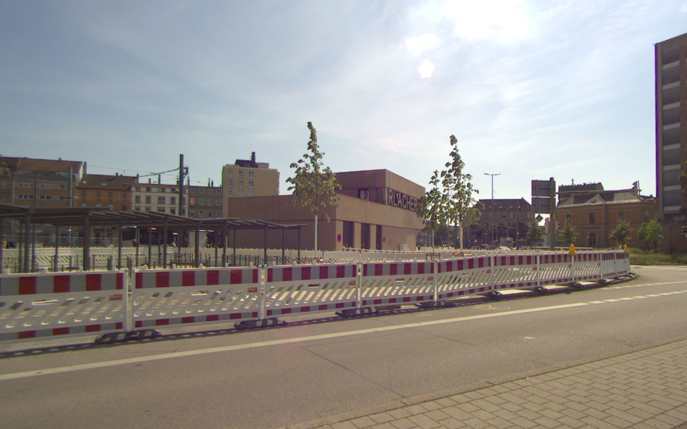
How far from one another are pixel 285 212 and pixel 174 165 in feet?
25.9

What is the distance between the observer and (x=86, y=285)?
6386 mm

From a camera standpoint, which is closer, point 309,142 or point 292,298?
point 292,298

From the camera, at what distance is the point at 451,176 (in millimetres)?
17440

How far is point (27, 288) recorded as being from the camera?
6.02 metres

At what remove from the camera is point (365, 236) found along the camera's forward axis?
32.4 m

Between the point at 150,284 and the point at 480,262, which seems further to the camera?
the point at 480,262

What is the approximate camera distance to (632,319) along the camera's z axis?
23.7ft

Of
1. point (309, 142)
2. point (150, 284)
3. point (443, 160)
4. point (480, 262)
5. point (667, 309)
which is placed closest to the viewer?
point (150, 284)

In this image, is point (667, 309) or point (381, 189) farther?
point (381, 189)

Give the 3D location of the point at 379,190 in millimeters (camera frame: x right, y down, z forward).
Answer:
(3091, -1993, 35569)

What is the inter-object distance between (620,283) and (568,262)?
7.44 feet

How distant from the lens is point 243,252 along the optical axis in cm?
3019

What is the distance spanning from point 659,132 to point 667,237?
22.9 metres

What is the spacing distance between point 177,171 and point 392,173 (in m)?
18.2

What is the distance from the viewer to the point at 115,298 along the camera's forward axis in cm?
1219

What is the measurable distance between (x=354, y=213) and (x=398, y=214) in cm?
1003

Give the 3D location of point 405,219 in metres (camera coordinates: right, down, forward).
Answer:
(6.16, 0.44, 40.92)

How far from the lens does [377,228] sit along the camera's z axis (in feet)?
114

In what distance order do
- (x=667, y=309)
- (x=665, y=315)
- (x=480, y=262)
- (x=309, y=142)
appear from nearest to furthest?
(x=665, y=315), (x=667, y=309), (x=480, y=262), (x=309, y=142)

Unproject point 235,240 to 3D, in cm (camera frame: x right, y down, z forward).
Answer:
(-795, 184, 3057)

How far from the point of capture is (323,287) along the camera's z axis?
42.0 feet

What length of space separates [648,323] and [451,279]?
896 cm
